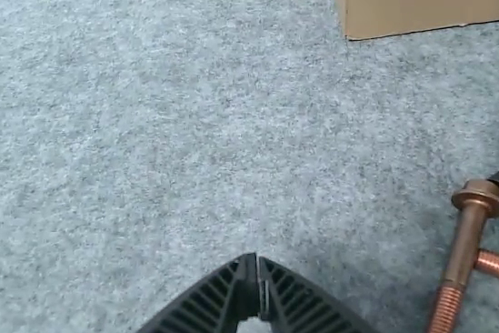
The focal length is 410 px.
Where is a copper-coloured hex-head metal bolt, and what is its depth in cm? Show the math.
Pixel: (478, 200)
Opposite edges: (427, 329), (487, 181)
Span in the image = √((487 − 427)² + (329 − 181)²) = 160 px
True span ≈ 6.5 cm
Distance from the camera = focal length × true span ÷ span in the image = 410 × 6.5 ÷ 160 = 16.7 cm
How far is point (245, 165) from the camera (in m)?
0.206
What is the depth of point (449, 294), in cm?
15.6
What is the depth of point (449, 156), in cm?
19.7
